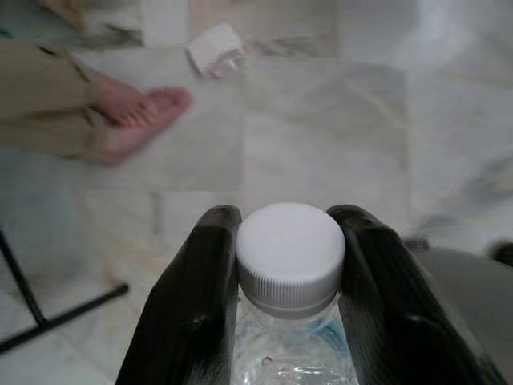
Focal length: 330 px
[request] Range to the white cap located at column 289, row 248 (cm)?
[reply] 7.8
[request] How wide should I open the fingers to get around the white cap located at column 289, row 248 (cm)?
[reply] 2.4
